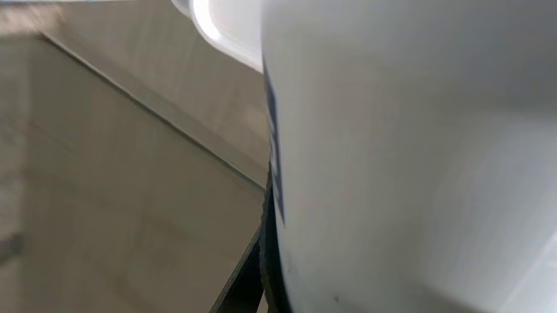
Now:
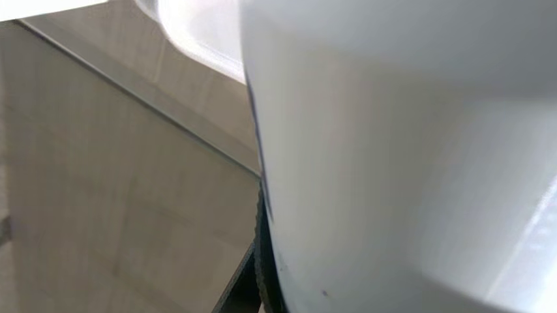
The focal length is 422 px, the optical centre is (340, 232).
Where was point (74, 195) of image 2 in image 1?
[85, 210]
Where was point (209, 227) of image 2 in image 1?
[217, 245]
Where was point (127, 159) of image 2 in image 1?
[141, 175]
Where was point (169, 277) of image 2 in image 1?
[173, 296]
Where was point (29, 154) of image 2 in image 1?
[46, 168]
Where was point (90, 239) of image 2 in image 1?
[97, 255]
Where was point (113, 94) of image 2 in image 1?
[133, 111]
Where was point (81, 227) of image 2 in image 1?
[90, 242]
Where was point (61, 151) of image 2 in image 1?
[78, 166]
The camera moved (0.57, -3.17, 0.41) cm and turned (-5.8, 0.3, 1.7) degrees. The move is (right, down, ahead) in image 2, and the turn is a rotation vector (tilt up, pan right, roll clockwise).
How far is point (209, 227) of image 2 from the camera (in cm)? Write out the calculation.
Match in image 1: (217, 245)
Lens distortion: small
With the camera's turn undone = (217, 245) rotated by (5.8, -0.3, -1.7) degrees = (214, 206)
Parallax in y = 206 - 227 = -21 px
Pixels from centre = 206 - 232 = -26 px
Depth = (focal length × move down - pixels from centre × move ahead) / parallax = (422 × (-3.17) - (-26) × 0.41) / (-21) = (-1337.74 - (-10.66)) / (-21) = -1327.08 / (-21) = 63.2 cm
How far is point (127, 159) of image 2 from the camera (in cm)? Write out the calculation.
Match in image 1: (141, 175)
Lens distortion: small
With the camera's turn undone = (141, 175) rotated by (5.8, -0.3, -1.7) degrees = (132, 137)
Parallax in y = 137 - 159 = -22 px
Pixels from centre = 137 - 232 = -95 px
Depth = (focal length × move down - pixels from centre × move ahead) / parallax = (422 × (-3.17) - (-95) × 0.41) / (-22) = (-1337.74 - (-38.95)) / (-22) = -1298.79 / (-22) = 59.0 cm
